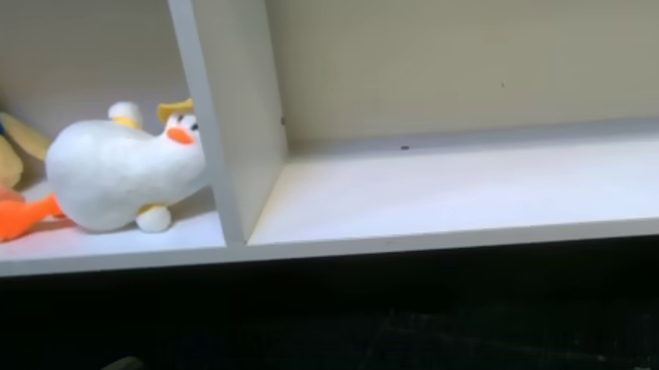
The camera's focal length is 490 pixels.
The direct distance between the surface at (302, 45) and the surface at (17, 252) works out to 0.276 m.
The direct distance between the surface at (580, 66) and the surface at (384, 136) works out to 0.196 m.
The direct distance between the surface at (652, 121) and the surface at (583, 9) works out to 0.129 m.
